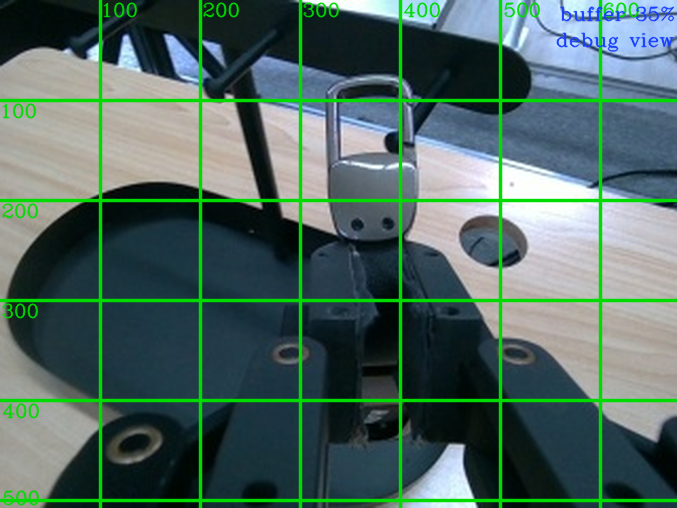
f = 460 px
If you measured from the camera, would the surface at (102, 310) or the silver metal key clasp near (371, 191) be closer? silver metal key clasp near (371, 191)
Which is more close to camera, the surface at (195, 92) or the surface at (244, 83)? surface at (244, 83)
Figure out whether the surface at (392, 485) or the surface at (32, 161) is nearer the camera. surface at (392, 485)
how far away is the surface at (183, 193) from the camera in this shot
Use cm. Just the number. 33.9
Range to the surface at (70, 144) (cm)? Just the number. 41.6
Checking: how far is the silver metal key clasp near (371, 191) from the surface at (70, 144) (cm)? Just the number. 40.6
